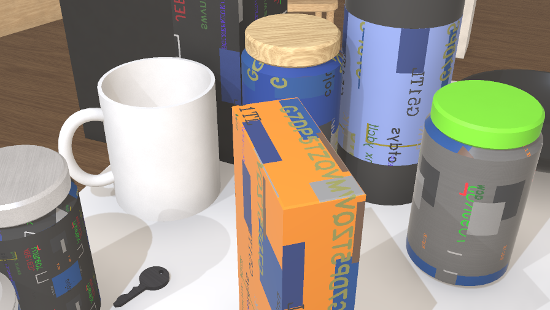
Is the spot at (x=16, y=105) at a shallower depth than the mug located at (x=154, y=140)? Return a boolean.
false

Of the two, the spot at (x=523, y=185) and the spot at (x=170, y=191), which is closest to the camera? Reply in plain English.
The spot at (x=523, y=185) is in front.

Which is further off, the spot at (x=242, y=174) or the key located at (x=147, y=282)? Reply in plain English.
Probably the key located at (x=147, y=282).

At what distance from the camera does the jar located at (x=473, y=180) appear? Reply in plain English.
Somewhere near 15.2 inches.

Let me know the depth of the spot at (x=238, y=176). Reply in plain English.
Its depth is about 13.2 inches.

distance the key located at (x=147, y=282) and the jar located at (x=473, y=180)
Reply in plain English.
The distance is about 9.1 inches.

